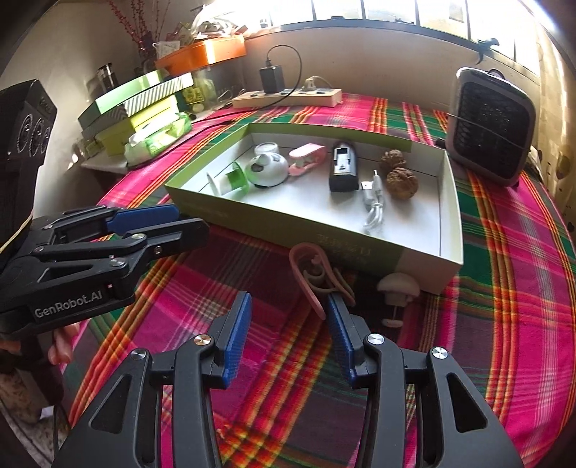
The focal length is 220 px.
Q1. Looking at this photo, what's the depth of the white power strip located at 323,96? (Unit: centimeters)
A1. roughly 36.3 centimeters

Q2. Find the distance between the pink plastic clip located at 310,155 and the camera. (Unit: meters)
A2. roughly 0.210 meters

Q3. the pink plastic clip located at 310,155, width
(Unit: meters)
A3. roughly 0.025 meters

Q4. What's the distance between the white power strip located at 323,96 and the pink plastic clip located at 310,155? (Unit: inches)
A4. roughly 10.0 inches

